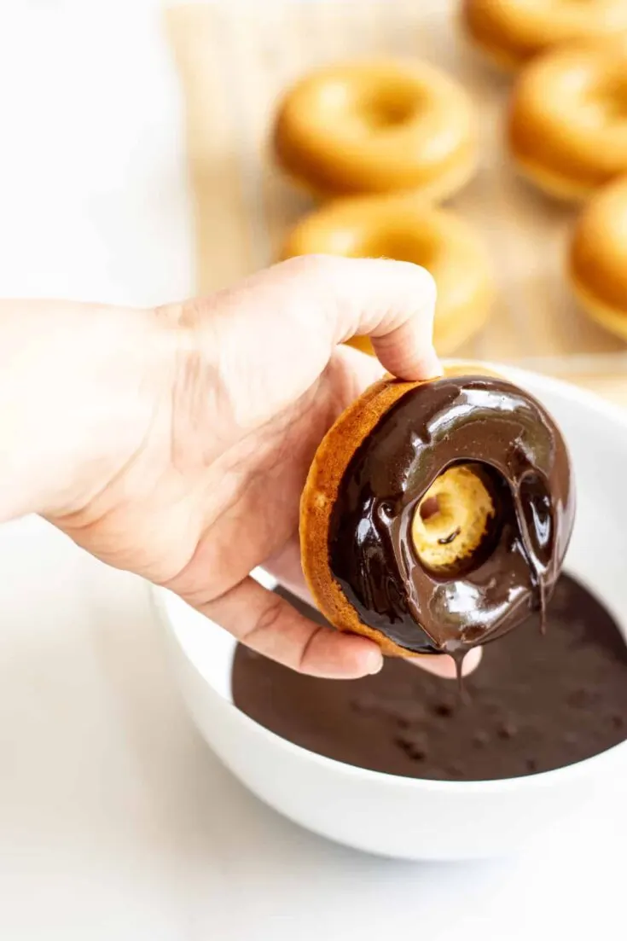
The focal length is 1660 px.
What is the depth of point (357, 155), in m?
0.657
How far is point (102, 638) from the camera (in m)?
0.493
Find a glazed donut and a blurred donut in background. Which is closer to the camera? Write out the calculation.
Glazed donut: pixel (436, 514), depth ≈ 45.5 cm
Blurred donut in background: pixel (408, 245), depth ≈ 63.2 cm
Depths: 45.5 < 63.2
Answer: glazed donut
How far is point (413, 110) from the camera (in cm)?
69.1
